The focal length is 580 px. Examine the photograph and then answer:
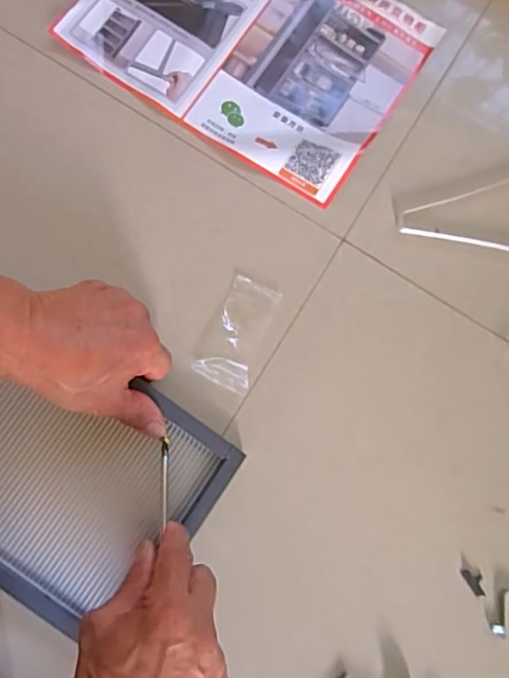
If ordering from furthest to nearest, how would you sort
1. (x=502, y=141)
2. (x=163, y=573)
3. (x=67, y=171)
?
(x=502, y=141) → (x=67, y=171) → (x=163, y=573)

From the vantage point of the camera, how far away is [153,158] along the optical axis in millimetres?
461

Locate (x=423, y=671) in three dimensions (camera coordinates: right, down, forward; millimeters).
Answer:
(111, 228, 468)

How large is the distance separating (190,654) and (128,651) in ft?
0.114

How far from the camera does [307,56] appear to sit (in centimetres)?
48.8

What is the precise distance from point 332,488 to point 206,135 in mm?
297

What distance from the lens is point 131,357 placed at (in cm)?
37.9

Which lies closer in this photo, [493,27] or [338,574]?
[338,574]

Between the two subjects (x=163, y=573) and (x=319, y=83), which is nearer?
(x=163, y=573)

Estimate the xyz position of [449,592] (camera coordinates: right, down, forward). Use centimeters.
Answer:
(13.4, 17.7, 47.6)

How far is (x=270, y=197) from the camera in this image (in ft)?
1.556

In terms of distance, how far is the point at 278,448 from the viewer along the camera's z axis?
0.466m

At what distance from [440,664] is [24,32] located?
0.593 metres

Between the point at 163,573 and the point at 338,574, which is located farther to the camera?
the point at 338,574

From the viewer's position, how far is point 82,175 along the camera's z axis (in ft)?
1.489

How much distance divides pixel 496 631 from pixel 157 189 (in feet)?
1.351

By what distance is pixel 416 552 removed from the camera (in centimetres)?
47.4

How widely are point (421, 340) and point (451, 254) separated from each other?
0.075 meters

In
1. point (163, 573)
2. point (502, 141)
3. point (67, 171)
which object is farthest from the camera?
point (502, 141)

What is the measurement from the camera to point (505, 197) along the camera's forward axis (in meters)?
0.500

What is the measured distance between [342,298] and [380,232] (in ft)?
0.211

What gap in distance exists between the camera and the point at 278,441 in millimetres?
466

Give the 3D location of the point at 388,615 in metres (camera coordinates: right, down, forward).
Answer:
(0.089, 0.192, 0.467)
